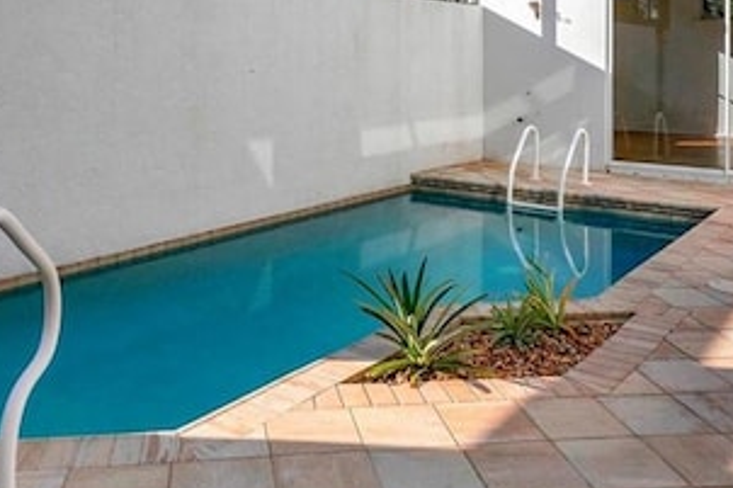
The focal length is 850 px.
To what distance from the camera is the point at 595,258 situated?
8.01 meters

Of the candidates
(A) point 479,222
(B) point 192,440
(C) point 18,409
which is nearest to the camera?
(C) point 18,409

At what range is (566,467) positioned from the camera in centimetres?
337

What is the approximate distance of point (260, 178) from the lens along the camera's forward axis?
888 centimetres

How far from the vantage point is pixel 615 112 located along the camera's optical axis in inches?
439

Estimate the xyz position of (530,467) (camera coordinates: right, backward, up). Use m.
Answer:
(0.62, -3.37, -0.83)

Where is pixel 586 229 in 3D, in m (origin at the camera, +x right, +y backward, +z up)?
(2.29, -9.05, 0.18)

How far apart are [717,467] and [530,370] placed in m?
1.20

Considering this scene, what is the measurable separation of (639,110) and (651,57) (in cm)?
71

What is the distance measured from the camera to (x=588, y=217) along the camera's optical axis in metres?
9.49

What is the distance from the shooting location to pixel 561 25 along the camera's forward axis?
1133 cm

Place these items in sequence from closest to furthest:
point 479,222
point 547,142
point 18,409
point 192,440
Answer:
point 18,409, point 192,440, point 479,222, point 547,142

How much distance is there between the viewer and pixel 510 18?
38.8 feet

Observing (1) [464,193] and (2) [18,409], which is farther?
(1) [464,193]

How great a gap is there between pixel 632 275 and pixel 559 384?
2.28 metres

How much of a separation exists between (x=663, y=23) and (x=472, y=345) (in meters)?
7.68

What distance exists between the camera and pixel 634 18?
10968mm

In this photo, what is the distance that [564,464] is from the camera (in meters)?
3.39

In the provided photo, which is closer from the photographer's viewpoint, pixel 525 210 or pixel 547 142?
pixel 525 210

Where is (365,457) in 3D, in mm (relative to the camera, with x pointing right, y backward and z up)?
(-9, -3454, -822)

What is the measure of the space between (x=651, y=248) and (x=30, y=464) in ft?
21.4

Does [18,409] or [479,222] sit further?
[479,222]

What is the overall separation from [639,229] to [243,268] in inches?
167
